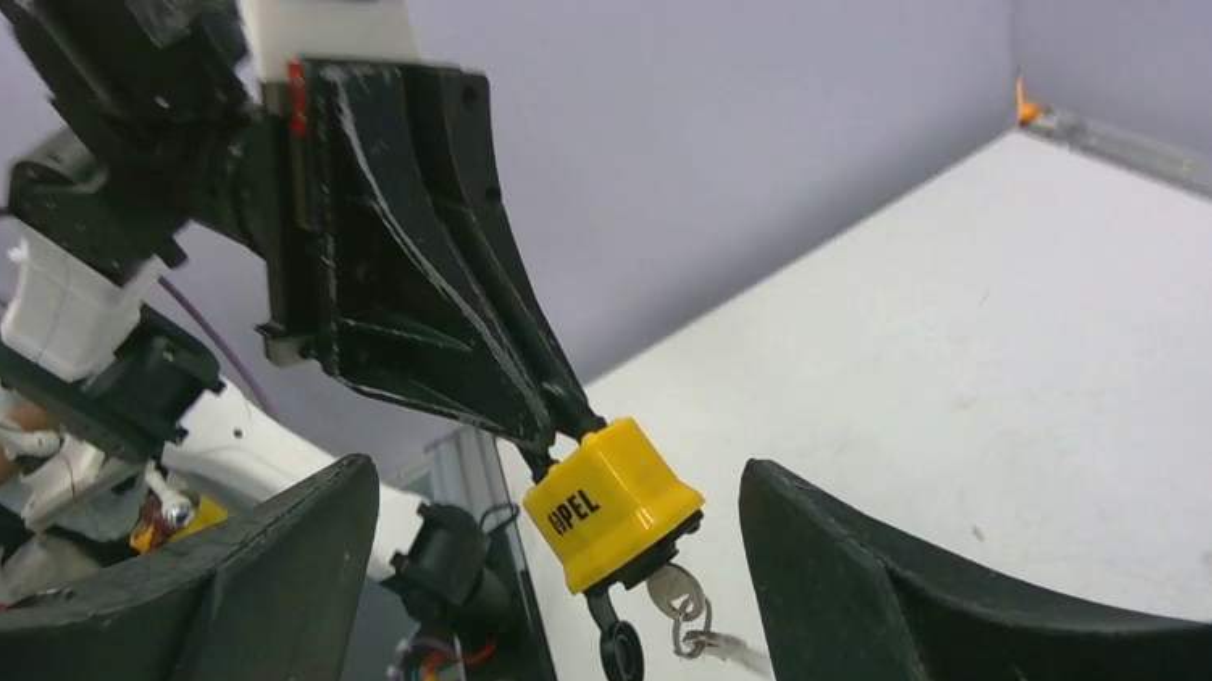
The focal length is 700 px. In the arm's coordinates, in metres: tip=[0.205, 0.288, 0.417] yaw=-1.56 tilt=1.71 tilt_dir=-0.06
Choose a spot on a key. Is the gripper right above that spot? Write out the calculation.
Key: at (673, 588)
Where the gripper would land: below the image
Error right in the image ≈ -0.002 m
Error up in the image ≈ 0.015 m
Image right, in the arm's axes = (cos(yaw), sin(yaw)) = (cos(-1.56), sin(-1.56)) = (0.011, -1.000)
Image up, in the arm's axes = (-sin(yaw), cos(yaw)) = (1.000, 0.011)
Move = error right * image right + error up * image up = -0.002 * (0.011, -1.000) + 0.015 * (1.000, 0.011) = (0.015, 0.002) m
New position = tip + move = (0.205, 0.288) + (0.015, 0.002) = (0.220, 0.290) m
Length of the move = sqrt(0.015^2 + 0.002^2) = 0.015 m
Lined up (within 0.02 m)? 0.015 < 0.02, so yes
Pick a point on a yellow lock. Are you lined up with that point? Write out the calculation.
Yellow lock: at (612, 501)
Where the gripper would land: below the image
Error right in the image ≈ -0.005 m
Error up in the image ≈ 0.023 m
Image right, in the arm's axes = (cos(yaw), sin(yaw)) = (cos(-1.56), sin(-1.56)) = (0.011, -1.000)
Image up, in the arm's axes = (-sin(yaw), cos(yaw)) = (1.000, 0.011)
Move = error right * image right + error up * image up = -0.005 * (0.011, -1.000) + 0.023 * (1.000, 0.011) = (0.023, 0.005) m
New position = tip + move = (0.205, 0.288) + (0.023, 0.005) = (0.228, 0.293) m
Length of the move = sqrt(0.023^2 + 0.005^2) = 0.024 m
Lined up (within 0.02 m)? 0.024 >= 0.02, so no
